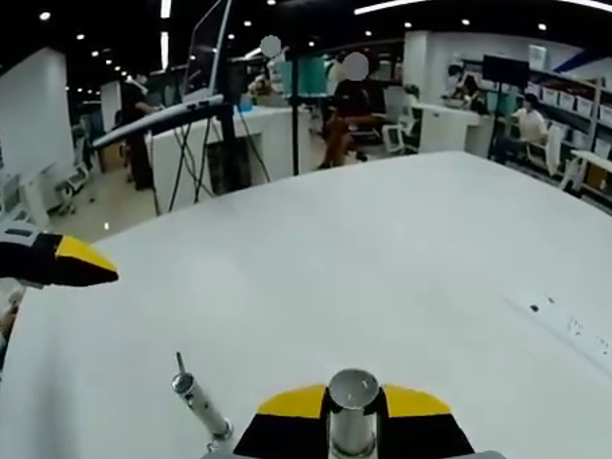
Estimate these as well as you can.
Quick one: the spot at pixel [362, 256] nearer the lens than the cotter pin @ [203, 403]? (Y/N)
N

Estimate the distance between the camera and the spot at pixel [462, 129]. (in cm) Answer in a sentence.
The spot at pixel [462, 129] sits about 298.7 centimeters away.

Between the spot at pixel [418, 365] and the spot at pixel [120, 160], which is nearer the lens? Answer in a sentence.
That would be the spot at pixel [418, 365].

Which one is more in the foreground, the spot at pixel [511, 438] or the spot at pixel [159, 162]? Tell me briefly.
The spot at pixel [511, 438], by the look of it.

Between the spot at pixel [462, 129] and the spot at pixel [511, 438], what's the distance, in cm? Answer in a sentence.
I get 364.4 centimeters.

